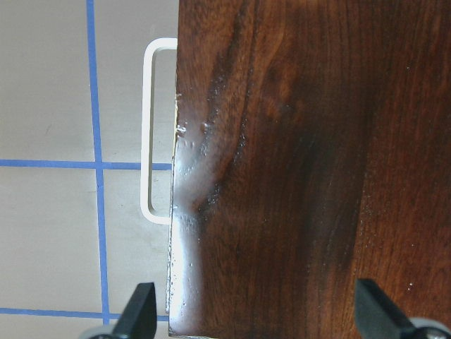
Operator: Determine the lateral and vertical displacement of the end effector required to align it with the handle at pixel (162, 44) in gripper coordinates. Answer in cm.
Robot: 6.9 to the left / 15.0 up
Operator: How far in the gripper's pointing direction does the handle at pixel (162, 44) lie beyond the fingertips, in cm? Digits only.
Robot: 13.4
